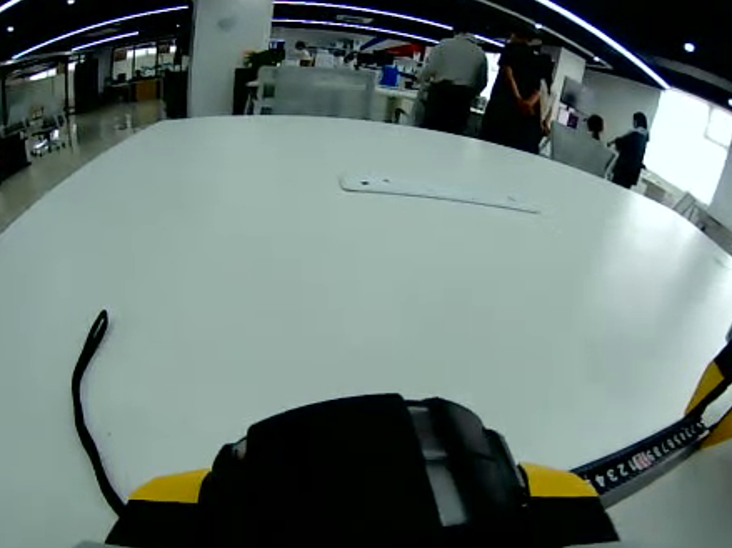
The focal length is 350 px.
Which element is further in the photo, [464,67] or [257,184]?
[464,67]

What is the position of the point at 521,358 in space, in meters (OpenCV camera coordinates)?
(0.099, 0.053, 0.205)

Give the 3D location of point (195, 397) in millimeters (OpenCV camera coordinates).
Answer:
(-83, 57, 149)

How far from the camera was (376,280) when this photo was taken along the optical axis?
0.833ft

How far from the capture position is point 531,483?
0.08 metres

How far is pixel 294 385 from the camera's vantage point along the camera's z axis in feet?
0.55

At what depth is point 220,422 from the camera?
141mm

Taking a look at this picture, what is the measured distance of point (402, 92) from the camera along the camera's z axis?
2.95 meters

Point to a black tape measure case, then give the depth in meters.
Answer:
(360, 515), 0.050 meters

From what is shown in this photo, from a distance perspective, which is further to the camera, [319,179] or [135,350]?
[319,179]

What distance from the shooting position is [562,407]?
174 millimetres

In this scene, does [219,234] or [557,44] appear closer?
[219,234]

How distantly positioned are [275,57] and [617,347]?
137.91 inches

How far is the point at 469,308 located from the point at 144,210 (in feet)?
1.06

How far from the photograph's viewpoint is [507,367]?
0.20 meters

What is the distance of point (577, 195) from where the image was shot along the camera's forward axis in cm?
67.1

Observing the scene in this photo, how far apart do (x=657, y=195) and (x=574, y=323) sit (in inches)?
214.13

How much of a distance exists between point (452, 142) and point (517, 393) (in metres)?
0.79
